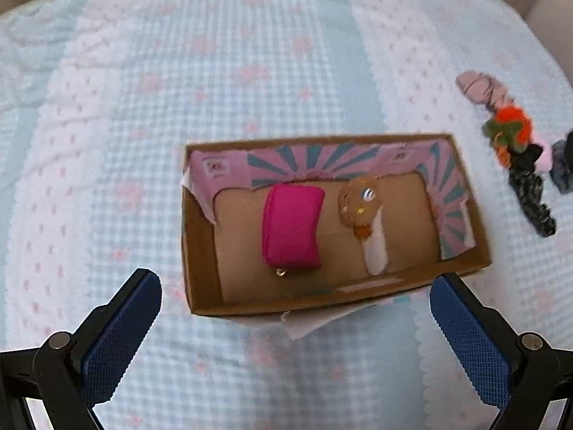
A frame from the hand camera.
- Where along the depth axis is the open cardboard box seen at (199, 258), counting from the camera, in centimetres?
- About 32.3cm
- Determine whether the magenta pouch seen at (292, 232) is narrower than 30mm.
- No
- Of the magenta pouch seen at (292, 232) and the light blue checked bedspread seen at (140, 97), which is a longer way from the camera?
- The light blue checked bedspread
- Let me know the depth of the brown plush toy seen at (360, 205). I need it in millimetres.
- About 394mm
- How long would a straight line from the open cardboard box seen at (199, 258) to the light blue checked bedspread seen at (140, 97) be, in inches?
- About 12.2in
